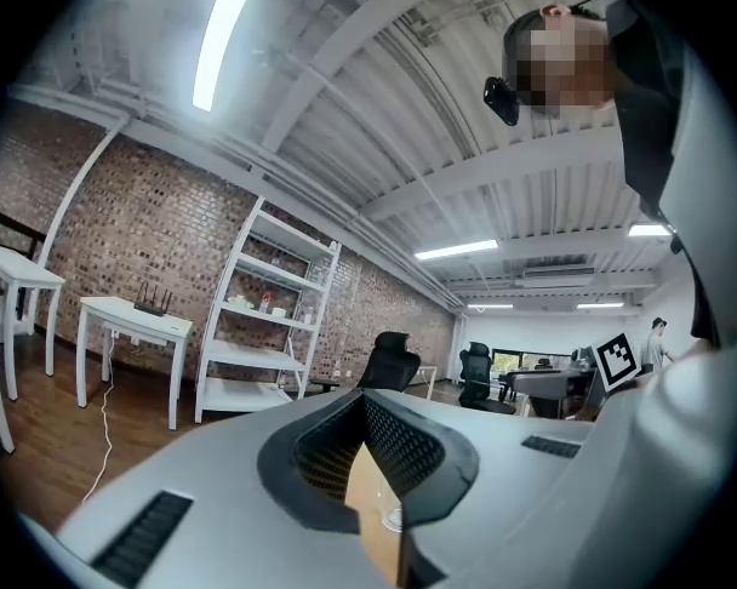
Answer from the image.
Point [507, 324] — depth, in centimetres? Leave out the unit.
465.5
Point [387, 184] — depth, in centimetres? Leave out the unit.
214.5
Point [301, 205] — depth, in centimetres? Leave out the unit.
231.2
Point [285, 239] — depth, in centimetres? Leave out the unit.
178.8
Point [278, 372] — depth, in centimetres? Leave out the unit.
201.8
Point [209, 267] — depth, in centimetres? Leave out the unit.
155.2
